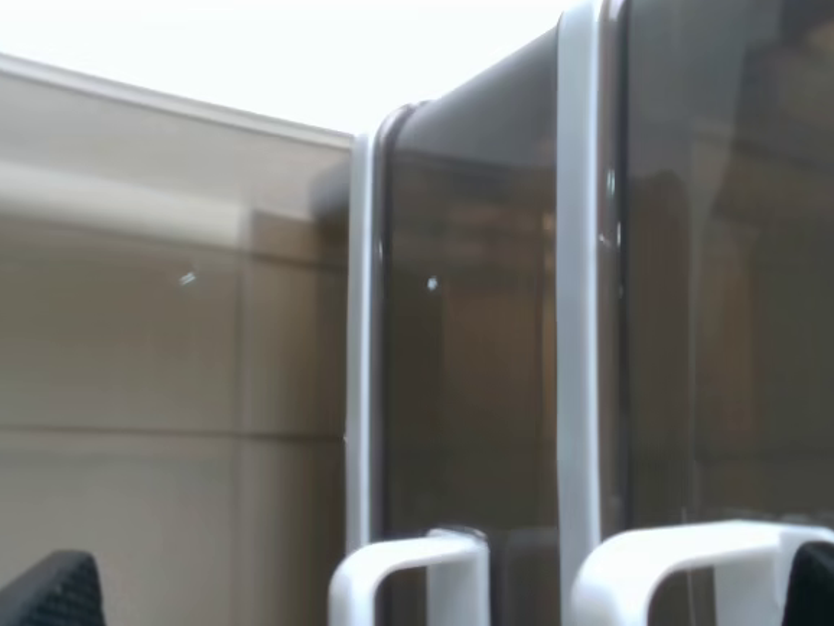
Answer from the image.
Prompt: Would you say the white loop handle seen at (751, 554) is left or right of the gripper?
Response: right

